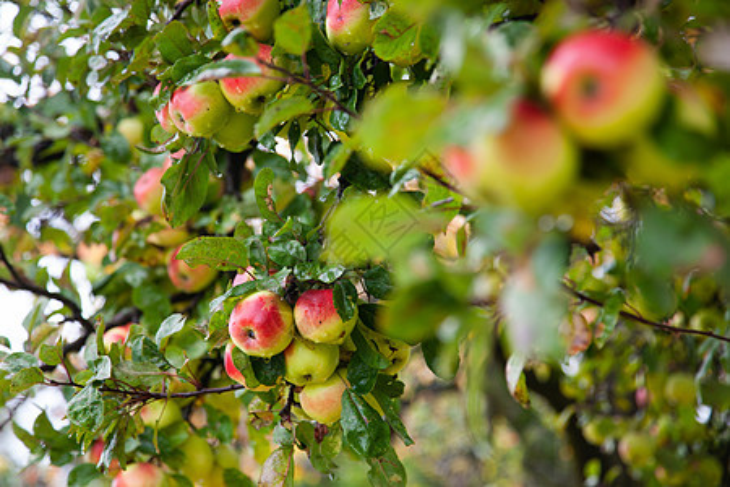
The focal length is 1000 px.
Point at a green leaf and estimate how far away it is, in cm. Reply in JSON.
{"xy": [185, 187], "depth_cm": 109.4}
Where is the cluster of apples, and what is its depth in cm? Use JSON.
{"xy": [568, 120], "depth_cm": 50.5}
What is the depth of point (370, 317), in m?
0.972
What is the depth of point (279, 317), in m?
0.934
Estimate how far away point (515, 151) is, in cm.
49.5
